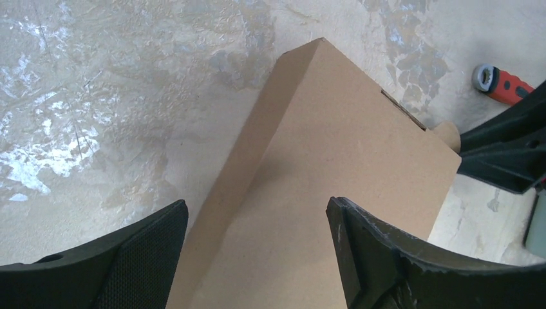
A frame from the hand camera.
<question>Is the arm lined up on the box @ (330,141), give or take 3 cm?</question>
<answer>No</answer>
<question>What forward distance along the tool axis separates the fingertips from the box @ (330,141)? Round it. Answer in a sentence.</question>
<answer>The fingertips would draw even with the box @ (330,141) after a forward move of 5 cm.</answer>
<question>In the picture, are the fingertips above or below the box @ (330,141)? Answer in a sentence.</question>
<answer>In the picture, the fingertips are below the box @ (330,141).</answer>
